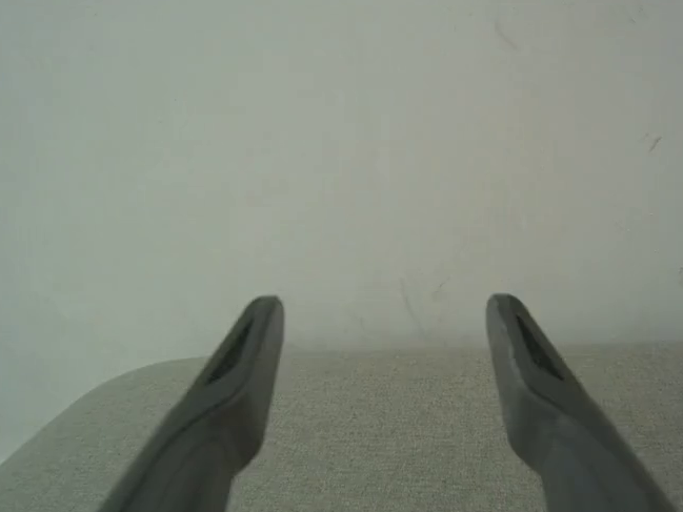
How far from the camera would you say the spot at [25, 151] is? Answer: 564 mm
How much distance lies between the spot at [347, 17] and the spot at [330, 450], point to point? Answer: 330 mm
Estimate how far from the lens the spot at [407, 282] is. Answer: 526 mm
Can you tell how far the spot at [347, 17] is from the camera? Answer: 418 mm
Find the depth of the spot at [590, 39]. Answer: 376 mm
